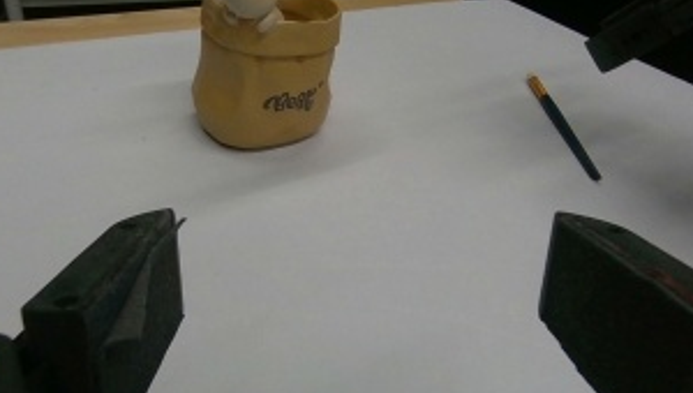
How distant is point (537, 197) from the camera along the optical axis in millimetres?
320

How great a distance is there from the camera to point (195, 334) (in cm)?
19.4

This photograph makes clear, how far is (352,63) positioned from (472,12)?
0.24 metres

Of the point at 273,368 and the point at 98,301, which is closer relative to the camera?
the point at 98,301

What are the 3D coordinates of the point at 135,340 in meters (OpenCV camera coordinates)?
(-0.033, 0.022, 0.075)

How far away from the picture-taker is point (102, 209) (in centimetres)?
23.8

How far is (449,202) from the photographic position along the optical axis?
0.977 feet

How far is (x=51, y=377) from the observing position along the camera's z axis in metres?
0.07

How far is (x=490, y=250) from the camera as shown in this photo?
0.27 meters

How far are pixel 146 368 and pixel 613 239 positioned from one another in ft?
0.27

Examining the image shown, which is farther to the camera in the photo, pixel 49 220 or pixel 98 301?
pixel 49 220

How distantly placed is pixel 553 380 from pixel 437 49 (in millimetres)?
348

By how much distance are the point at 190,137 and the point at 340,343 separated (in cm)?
16.4

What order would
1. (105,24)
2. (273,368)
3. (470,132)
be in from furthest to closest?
(105,24) > (470,132) > (273,368)

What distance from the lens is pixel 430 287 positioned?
0.790 ft

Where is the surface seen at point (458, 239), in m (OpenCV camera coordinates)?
(0.059, 0.023, 0.273)

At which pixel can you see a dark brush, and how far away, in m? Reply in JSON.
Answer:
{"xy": [562, 125], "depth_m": 0.398}

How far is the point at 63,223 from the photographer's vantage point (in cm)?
22.6

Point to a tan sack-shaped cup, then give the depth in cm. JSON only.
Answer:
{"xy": [266, 72], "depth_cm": 27.0}
